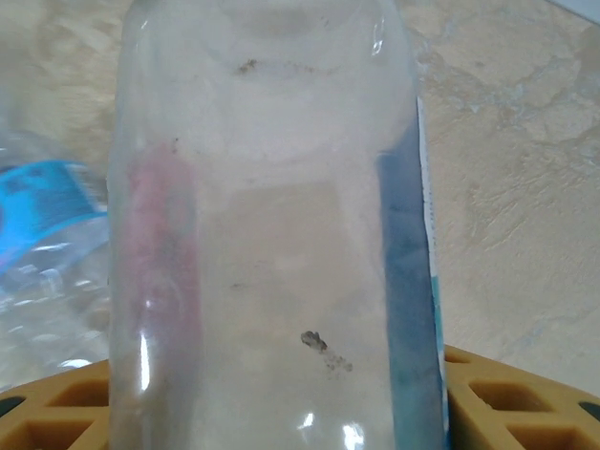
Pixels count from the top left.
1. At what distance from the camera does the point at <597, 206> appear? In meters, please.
About 0.209 meters
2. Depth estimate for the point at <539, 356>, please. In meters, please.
About 0.201 meters
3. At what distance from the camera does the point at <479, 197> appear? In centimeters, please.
About 21.3 centimeters
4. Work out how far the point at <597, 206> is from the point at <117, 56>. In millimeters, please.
About 298 millimeters
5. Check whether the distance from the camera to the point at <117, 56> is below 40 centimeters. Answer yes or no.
Yes
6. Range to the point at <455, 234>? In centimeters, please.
About 21.1 centimeters
